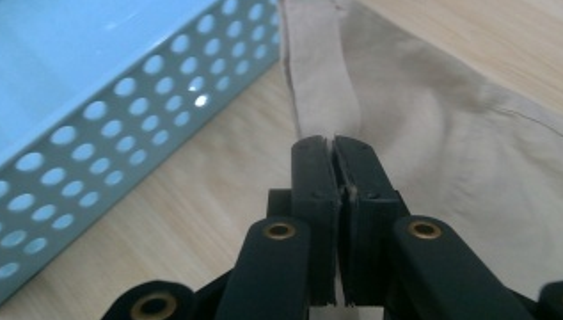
farther from viewpoint pixel (31,228) vs pixel (466,6) ... pixel (466,6)
pixel (464,57) distance from viewpoint ... 9.4 inches
farther from viewpoint pixel (530,130) vs pixel (41,6) ... pixel (41,6)
pixel (459,73) distance from lens ... 9.1 inches
distance camera to pixel (125,194) ... 8.3 inches
